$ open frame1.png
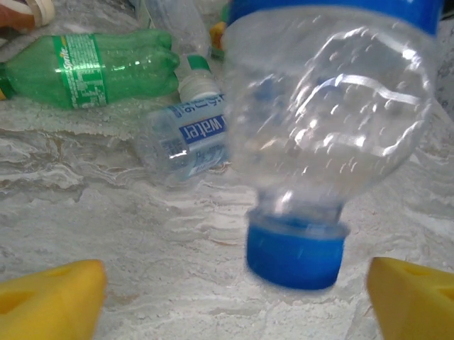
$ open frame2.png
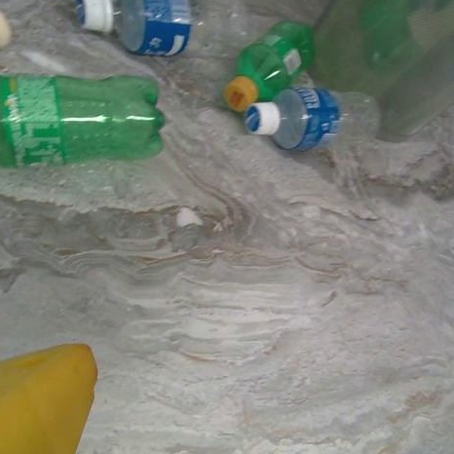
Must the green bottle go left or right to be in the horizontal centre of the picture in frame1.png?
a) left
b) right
b
